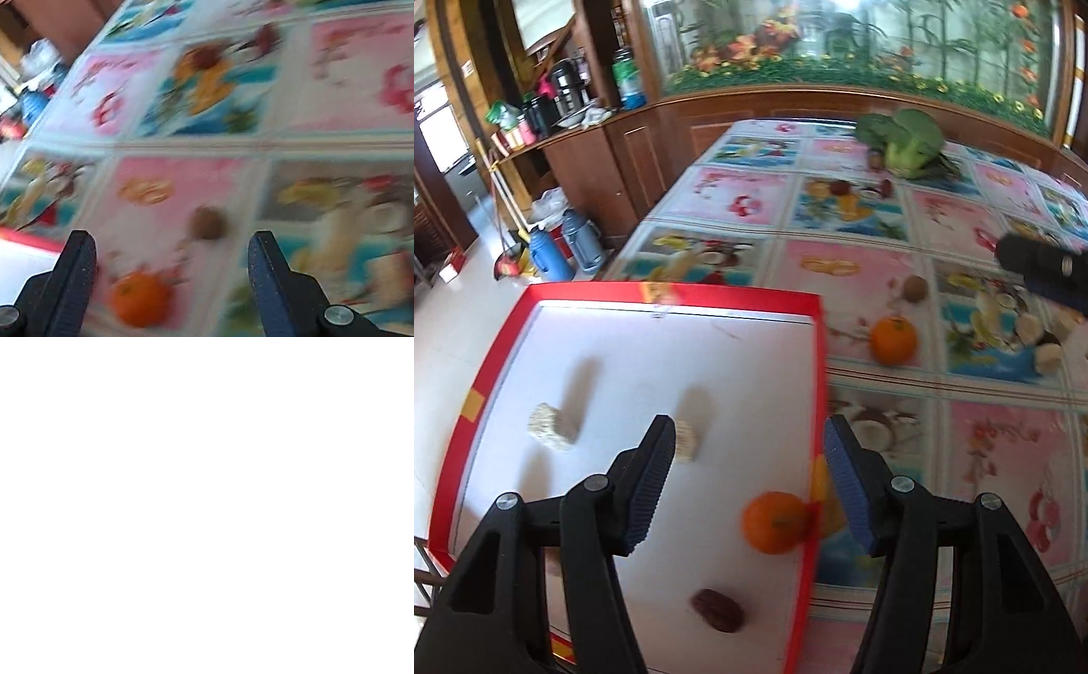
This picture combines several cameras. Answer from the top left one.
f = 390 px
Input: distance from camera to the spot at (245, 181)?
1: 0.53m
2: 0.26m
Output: 2: 0.26m
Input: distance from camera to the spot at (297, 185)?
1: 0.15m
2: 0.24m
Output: 2: 0.24m
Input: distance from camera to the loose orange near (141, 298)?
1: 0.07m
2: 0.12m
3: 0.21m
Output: 3: 0.21m
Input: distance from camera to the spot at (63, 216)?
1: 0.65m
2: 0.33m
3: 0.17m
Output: 2: 0.33m
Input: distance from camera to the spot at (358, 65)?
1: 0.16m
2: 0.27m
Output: 2: 0.27m
